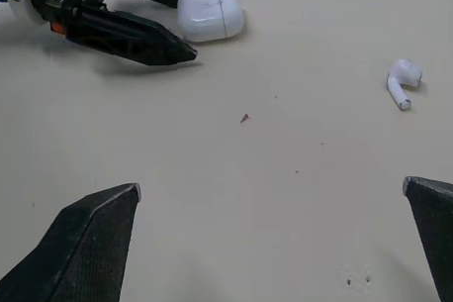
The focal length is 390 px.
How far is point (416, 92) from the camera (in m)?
0.202
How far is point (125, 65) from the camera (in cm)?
24.1
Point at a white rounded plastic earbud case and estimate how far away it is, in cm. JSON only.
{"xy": [211, 10], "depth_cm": 24.1}
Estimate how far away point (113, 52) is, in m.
0.229
